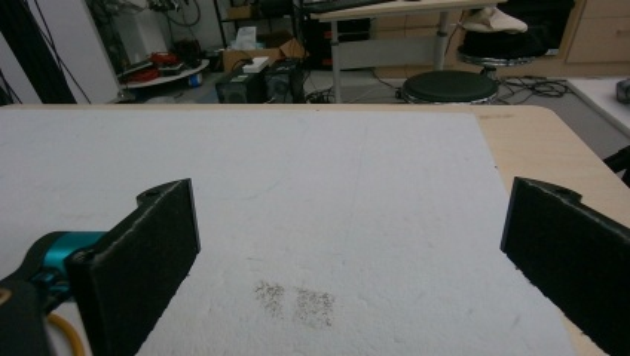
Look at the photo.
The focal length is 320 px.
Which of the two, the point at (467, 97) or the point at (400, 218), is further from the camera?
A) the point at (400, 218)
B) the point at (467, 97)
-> B
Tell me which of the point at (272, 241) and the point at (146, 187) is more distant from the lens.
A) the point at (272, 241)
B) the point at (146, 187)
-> B
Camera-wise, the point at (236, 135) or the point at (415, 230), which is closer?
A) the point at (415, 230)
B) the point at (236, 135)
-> A
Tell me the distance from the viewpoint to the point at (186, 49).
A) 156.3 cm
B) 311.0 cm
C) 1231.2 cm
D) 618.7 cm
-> B
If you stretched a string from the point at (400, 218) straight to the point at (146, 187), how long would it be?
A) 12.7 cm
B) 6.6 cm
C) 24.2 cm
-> C
